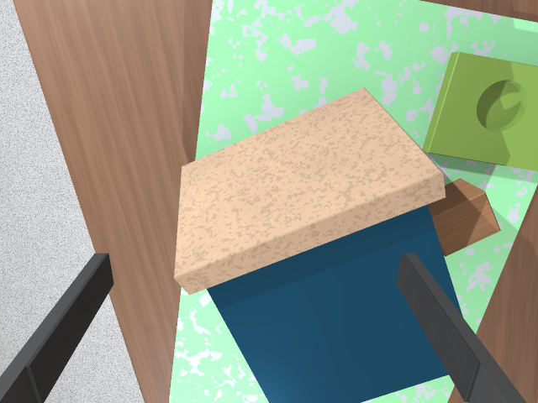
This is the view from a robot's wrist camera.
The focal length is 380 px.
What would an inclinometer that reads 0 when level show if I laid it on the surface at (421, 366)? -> Around 0°
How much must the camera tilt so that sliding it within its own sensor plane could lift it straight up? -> Around 72°
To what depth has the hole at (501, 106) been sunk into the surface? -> Around 0.006 m
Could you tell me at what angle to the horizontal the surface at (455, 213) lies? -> Around 1°
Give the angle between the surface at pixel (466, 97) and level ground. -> Around 0°
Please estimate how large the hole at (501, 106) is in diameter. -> Around 0.030 m
